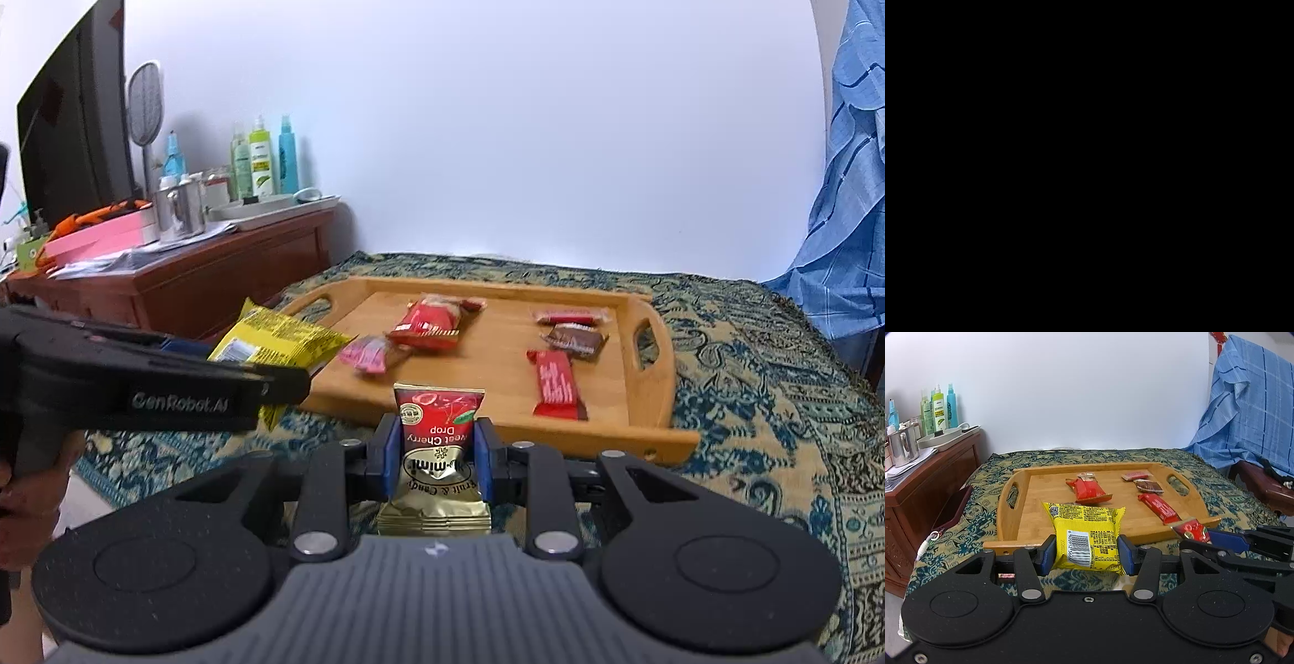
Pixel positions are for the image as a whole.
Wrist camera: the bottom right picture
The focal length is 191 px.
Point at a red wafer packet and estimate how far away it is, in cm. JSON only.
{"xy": [1087, 490], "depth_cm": 32.3}
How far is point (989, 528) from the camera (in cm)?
29.4
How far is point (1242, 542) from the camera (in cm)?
13.7
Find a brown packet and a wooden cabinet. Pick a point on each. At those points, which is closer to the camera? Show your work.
Brown packet: pixel (1148, 486), depth ≈ 37.0 cm
Wooden cabinet: pixel (931, 485), depth ≈ 32.8 cm
Comparison: 32.8 < 37.0
Answer: wooden cabinet
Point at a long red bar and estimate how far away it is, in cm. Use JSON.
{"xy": [1158, 508], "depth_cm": 30.8}
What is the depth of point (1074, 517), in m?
0.158
